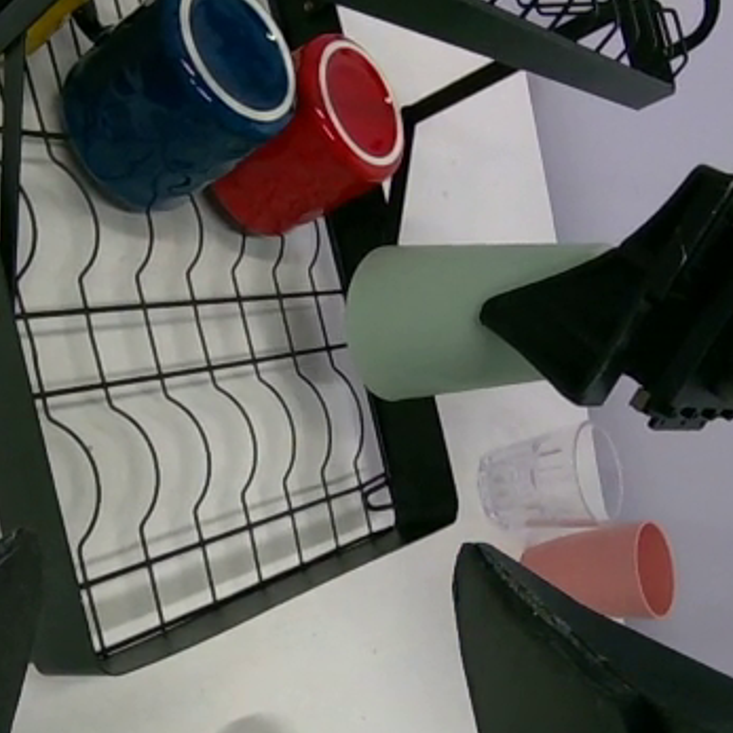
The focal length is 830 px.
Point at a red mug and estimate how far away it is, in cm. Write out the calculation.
Pixel: (341, 146)
Edges: (271, 233), (375, 64)
Size in the image = sqrt((375 - 271)^2 + (233 - 64)^2) = 198 px
True size ≈ 10.9 cm
Distance = focal length * true size / size in the image = 830 * 10.9 / 198 = 45.7 cm
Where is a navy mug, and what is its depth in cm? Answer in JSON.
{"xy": [186, 87], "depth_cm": 36.5}
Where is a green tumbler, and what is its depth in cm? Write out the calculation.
Pixel: (421, 341)
Edges: (477, 246), (477, 387)
Size in the image = 387 - 246 = 141 px
True size ≈ 7.2 cm
Distance = focal length * true size / size in the image = 830 * 7.2 / 141 = 42.4 cm
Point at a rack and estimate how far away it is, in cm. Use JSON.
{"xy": [163, 387], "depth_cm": 44.9}
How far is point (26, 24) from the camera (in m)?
0.296
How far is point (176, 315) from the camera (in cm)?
46.8
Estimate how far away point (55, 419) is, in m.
0.409
